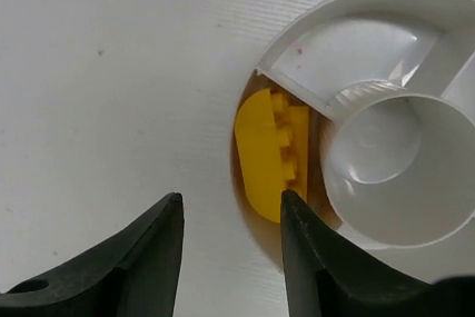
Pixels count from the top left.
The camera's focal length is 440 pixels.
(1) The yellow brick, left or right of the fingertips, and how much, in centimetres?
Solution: right by 1.5
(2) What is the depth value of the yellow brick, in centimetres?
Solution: 20.2
